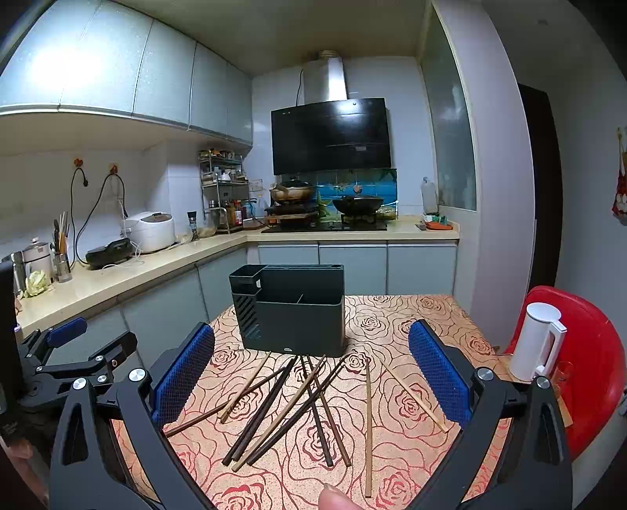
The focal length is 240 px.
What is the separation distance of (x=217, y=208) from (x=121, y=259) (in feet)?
2.451

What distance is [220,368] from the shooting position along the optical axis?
0.400 meters

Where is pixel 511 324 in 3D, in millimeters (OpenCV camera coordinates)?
(956, 318, 821)

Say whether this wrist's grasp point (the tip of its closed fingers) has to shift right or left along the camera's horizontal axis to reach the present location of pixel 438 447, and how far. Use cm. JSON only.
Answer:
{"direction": "right", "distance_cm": 15.8}

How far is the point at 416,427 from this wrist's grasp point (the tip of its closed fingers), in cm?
26.3

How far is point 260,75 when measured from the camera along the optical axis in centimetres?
162.3

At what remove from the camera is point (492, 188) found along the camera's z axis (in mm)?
740

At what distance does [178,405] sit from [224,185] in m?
1.704

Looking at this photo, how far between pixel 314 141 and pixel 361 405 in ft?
5.331

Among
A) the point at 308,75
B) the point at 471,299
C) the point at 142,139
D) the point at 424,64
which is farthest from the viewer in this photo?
the point at 308,75

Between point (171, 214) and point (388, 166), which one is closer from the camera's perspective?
point (171, 214)

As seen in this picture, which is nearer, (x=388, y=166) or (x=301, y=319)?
(x=301, y=319)

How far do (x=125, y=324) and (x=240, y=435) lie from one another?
2.075 feet

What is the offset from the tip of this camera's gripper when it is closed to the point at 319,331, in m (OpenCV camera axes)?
(0.014, 0.095, 0.289)

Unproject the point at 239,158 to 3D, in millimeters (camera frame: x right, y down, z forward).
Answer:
(-575, -789, 1760)

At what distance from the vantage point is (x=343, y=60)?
1427mm

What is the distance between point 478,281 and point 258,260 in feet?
3.852

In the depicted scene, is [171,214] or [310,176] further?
[310,176]

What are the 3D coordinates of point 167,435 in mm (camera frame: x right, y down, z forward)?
(-205, 254, 226)

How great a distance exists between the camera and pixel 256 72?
1.577 m

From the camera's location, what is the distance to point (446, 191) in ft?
4.271

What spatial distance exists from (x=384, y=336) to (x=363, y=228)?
0.902m

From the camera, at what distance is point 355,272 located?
1.270 metres

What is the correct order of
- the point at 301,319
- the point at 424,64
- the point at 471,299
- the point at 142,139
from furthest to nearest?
the point at 424,64
the point at 142,139
the point at 471,299
the point at 301,319

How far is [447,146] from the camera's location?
1139 millimetres

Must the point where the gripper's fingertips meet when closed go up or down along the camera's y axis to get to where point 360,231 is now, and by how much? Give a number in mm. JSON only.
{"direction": "up", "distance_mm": 170}

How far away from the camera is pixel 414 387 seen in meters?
0.319
